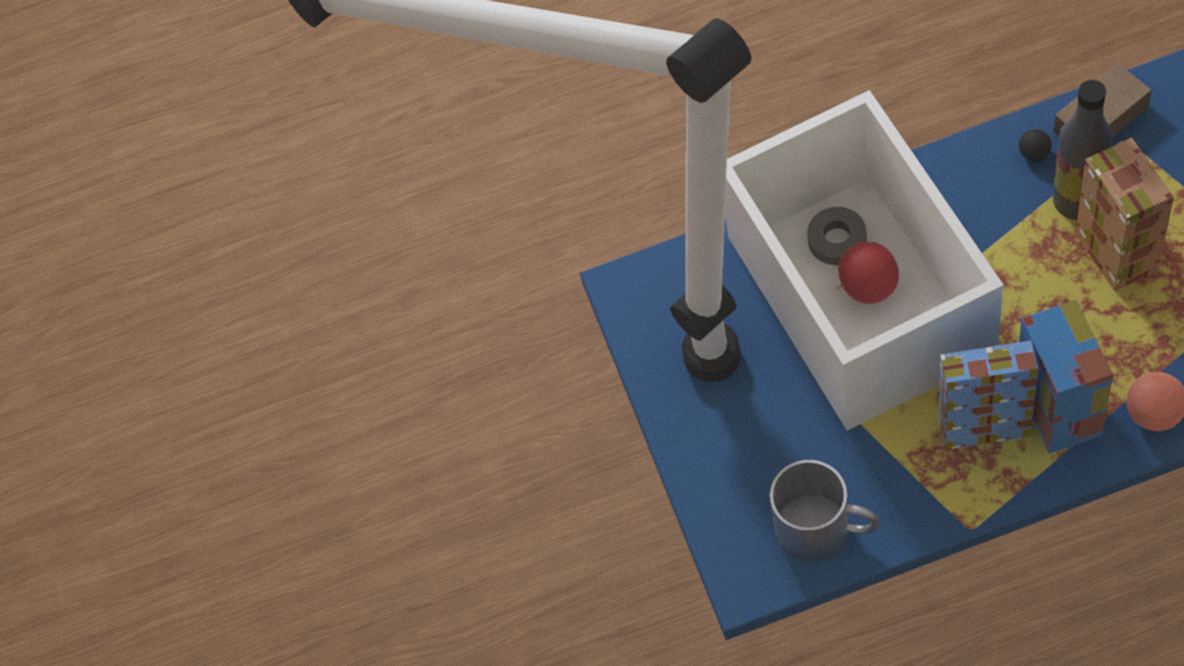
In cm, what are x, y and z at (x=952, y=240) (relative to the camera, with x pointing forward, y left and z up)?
(235.9, -40.7, 10.4)

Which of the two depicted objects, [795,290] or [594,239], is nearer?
[795,290]

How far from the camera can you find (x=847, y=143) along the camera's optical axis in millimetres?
2490

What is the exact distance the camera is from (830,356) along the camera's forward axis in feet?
7.619

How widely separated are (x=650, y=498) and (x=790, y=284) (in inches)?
41.46

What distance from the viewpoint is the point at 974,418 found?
2.333 m

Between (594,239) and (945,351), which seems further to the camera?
(594,239)

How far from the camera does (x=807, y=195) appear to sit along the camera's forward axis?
2.546 m

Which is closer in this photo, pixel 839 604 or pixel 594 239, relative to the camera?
pixel 839 604

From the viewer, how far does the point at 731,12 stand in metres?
3.765

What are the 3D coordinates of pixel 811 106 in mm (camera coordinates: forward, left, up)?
(3647, -384, 395)

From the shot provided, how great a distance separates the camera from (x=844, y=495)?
228.8 cm

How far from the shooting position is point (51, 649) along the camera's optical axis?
335.7 cm

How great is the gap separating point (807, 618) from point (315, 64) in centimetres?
140.3

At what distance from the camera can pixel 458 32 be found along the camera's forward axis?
2.048m

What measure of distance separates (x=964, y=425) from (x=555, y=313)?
1.279 metres

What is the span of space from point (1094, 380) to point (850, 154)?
0.443 metres
